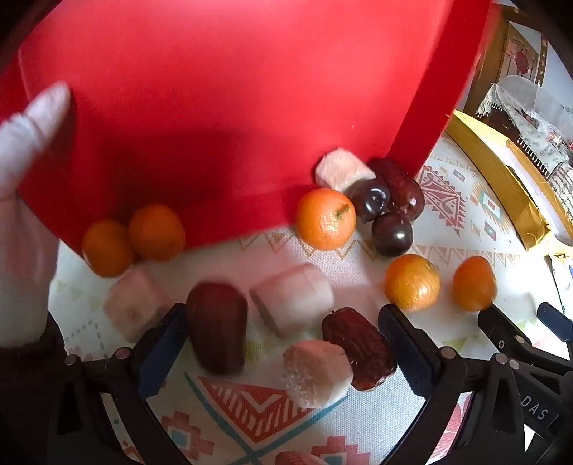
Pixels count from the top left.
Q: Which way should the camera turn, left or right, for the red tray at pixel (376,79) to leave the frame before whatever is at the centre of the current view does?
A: left
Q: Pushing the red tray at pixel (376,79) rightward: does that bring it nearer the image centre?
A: no
